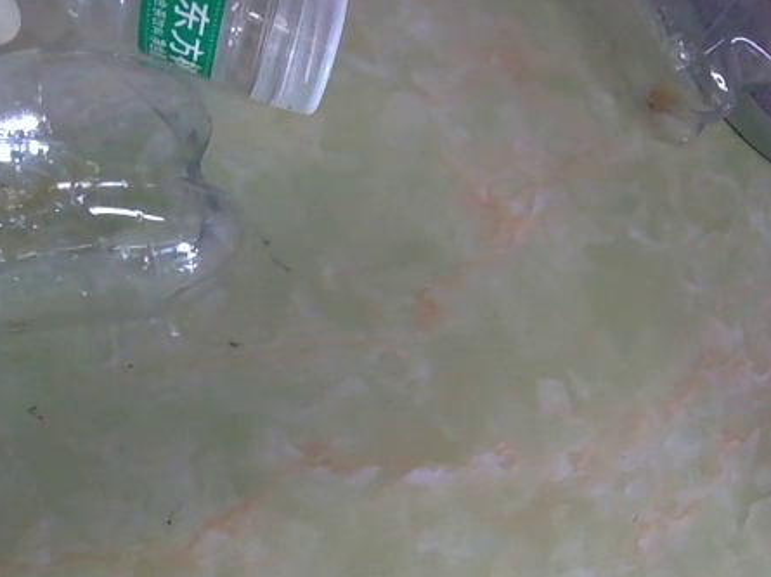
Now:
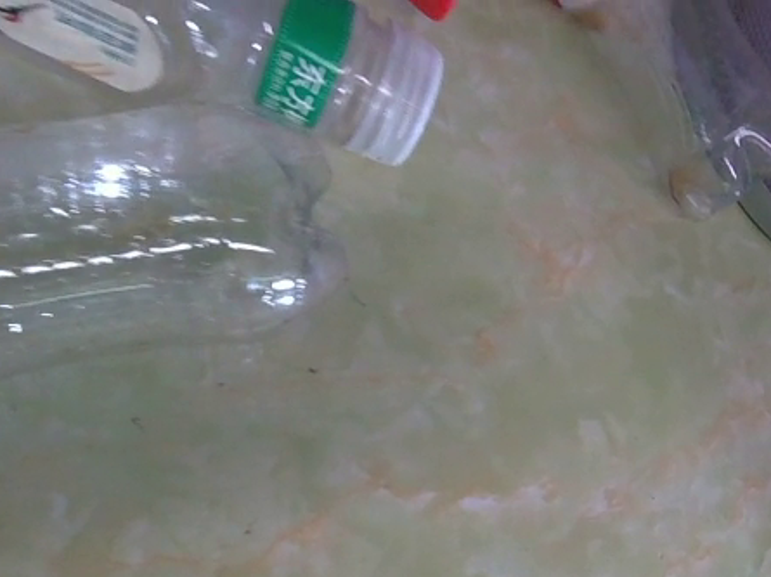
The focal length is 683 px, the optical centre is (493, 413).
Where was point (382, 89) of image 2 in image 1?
[278, 25]
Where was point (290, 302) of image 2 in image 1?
[204, 271]
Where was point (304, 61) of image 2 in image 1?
[184, 1]
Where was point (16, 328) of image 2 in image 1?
out of view
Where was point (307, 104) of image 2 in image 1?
[195, 48]
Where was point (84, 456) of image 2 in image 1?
out of view
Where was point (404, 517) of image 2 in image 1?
[345, 495]
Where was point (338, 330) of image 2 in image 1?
[261, 298]
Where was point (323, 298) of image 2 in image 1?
[242, 265]
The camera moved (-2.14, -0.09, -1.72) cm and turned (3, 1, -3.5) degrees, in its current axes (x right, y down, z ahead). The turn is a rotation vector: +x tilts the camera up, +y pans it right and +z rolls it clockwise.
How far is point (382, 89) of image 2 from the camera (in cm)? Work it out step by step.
Match in image 1: (278, 25)
Lens distortion: small
Corrected for the turn = (278, 25) rotated by (-3, -1, 3.5) degrees = (294, 57)
Shift in x = 294 - 382 = -88 px
Pixels from centre = 294 - 493 = -199 px
Depth = (focal length × move right - pixels from centre × move ahead) / shift = (683 × (-2.14) - (-199) × (-1.72)) / (-88) = (-1461.62 - 342.28) / (-88) = -1803.9 / (-88) = 20.5 cm
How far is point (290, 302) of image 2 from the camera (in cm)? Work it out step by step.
Match in image 1: (204, 271)
Lens distortion: small
Corrected for the turn = (204, 271) rotated by (-3, -1, 3.5) degrees = (201, 289)
Shift in x = 201 - 290 = -89 px
Pixels from centre = 201 - 493 = -292 px
Depth = (focal length × move right - pixels from centre × move ahead) / shift = (683 × (-2.14) - (-292) × (-1.72)) / (-89) = (-1461.62 - 502.24) / (-89) = -1963.86 / (-89) = 22.1 cm
